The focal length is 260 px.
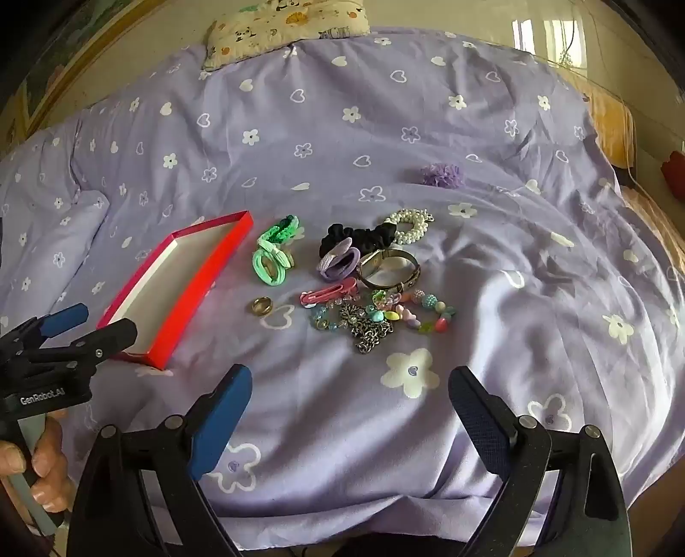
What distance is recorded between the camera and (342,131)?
1.688 feet

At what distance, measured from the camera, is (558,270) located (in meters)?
0.231

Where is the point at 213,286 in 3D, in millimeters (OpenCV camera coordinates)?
(-174, -9, 311)

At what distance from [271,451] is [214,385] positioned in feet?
0.280

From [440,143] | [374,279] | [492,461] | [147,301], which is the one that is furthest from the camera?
[440,143]

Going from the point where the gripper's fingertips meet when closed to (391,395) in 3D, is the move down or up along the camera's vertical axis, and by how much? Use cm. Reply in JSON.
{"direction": "down", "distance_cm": 3.0}

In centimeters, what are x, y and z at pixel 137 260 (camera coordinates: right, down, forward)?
(-44.5, -7.1, 42.3)

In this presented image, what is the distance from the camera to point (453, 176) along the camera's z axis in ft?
1.228

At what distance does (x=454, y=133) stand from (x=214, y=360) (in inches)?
23.56

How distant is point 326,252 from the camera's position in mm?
291

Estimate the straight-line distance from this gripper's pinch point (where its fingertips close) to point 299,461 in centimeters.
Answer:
7.5

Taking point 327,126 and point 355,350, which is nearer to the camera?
point 355,350

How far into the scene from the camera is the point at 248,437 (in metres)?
0.154

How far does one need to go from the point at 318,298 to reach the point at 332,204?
7.67 inches

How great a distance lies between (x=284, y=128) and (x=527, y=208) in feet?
1.757

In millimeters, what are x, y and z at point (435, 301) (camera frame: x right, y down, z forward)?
(76, 6, 220)

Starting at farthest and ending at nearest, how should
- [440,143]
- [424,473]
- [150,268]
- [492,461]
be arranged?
[440,143]
[150,268]
[424,473]
[492,461]

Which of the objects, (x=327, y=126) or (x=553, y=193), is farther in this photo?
(x=327, y=126)

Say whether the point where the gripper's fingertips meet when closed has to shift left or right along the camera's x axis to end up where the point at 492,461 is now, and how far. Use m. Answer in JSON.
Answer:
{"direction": "right", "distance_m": 0.046}

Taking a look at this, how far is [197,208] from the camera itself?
50.8cm

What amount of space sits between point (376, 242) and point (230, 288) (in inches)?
7.18

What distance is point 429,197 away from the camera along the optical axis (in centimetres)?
37.2

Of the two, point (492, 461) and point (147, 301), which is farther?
point (147, 301)

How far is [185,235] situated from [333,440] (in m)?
0.475

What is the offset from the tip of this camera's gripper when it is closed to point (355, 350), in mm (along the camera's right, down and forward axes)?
(5, 9, 82)

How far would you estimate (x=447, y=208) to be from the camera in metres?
0.346

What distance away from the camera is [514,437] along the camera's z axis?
0.193 feet
